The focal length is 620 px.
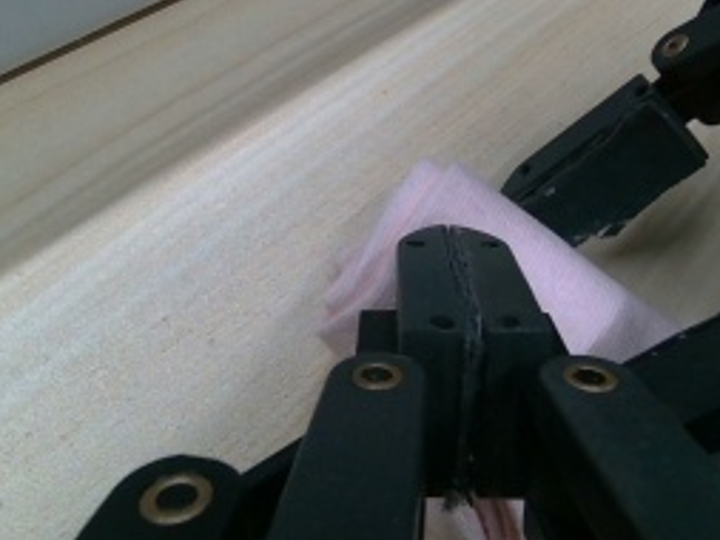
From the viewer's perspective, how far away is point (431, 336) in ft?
0.204

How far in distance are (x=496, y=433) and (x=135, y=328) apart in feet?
0.266

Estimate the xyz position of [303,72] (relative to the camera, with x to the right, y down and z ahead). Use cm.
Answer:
(-1.4, -5.0, 15.7)

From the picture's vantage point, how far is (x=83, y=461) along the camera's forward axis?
11.0 cm

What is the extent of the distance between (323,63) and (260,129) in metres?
0.027

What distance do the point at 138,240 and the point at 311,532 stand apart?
0.100 meters

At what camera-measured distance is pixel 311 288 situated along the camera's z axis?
130mm

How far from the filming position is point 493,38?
0.173 m

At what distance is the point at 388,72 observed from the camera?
0.161 m

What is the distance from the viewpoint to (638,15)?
0.615ft

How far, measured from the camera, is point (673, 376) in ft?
0.273

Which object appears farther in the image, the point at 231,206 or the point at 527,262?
the point at 231,206

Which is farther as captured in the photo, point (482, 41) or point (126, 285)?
point (482, 41)

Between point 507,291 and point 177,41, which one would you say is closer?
point 507,291

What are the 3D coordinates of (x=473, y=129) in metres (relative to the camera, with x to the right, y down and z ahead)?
(0.029, -0.036, 0.156)

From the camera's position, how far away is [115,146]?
0.456 ft

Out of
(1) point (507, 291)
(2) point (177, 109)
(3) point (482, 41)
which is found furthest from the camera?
(3) point (482, 41)

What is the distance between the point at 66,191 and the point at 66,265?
0.69 inches

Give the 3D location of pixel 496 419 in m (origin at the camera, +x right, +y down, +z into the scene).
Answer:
(0.014, 0.015, 0.064)

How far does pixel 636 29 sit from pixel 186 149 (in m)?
0.140

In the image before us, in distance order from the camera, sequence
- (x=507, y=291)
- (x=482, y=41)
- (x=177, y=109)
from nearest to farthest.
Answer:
(x=507, y=291) → (x=177, y=109) → (x=482, y=41)

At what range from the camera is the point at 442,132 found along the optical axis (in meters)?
0.154
